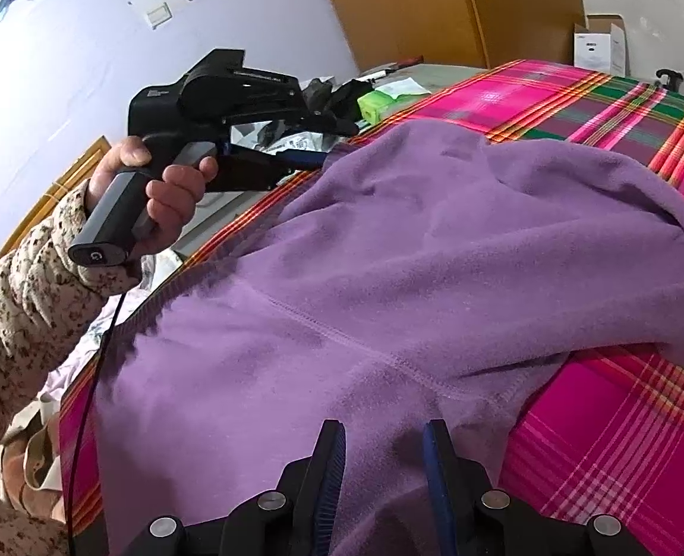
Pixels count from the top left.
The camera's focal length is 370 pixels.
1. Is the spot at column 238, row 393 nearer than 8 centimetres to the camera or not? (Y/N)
N
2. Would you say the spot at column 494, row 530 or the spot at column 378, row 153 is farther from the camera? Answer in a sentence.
Between the spot at column 494, row 530 and the spot at column 378, row 153, the object deeper in the scene is the spot at column 378, row 153.
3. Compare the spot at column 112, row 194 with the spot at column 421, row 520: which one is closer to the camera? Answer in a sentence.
Looking at the spot at column 112, row 194 and the spot at column 421, row 520, what sits nearer the lens is the spot at column 421, row 520.
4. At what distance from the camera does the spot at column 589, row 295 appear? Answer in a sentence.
The spot at column 589, row 295 appears at a camera distance of 14.3 centimetres.
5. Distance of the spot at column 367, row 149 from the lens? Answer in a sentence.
The distance from the camera to the spot at column 367, row 149 comes out to 27.4 centimetres.
